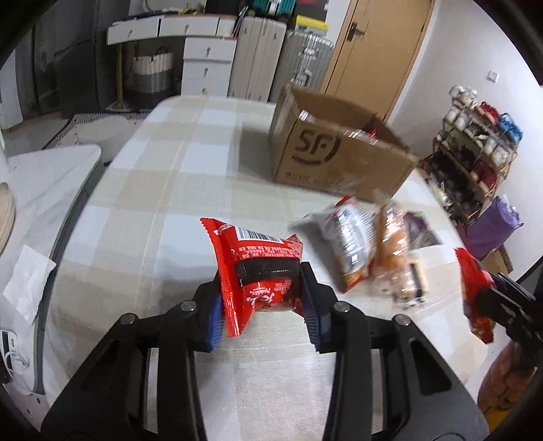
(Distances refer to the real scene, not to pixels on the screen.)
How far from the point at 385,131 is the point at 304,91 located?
0.176 metres

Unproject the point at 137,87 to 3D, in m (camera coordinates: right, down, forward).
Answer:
(-1.064, -1.053, 1.252)

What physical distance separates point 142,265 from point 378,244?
0.264 meters

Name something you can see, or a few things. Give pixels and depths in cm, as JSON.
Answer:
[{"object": "orange bread pack", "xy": [393, 244], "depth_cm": 21.0}, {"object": "open cardboard box marked SF", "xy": [339, 149], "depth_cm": 26.6}, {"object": "table", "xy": [169, 176], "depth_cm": 27.7}, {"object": "red snack packet", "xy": [258, 268], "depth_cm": 9.8}]

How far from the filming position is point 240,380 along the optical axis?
0.136m

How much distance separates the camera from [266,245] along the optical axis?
0.108 m

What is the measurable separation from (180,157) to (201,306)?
0.290 metres

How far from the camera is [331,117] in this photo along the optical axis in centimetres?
38.2

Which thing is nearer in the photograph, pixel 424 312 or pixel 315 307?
pixel 315 307

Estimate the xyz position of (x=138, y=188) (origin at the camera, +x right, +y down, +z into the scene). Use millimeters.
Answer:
(-175, -36, 249)

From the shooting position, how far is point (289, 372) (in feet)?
0.485

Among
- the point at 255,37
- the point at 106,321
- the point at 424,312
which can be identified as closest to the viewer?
the point at 106,321

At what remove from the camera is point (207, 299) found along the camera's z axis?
0.078m

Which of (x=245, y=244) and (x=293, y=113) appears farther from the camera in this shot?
(x=293, y=113)

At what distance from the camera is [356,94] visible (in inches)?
80.14

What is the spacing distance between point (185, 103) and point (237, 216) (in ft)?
1.294

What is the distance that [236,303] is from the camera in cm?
8.9

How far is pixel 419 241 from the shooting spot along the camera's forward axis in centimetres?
24.6
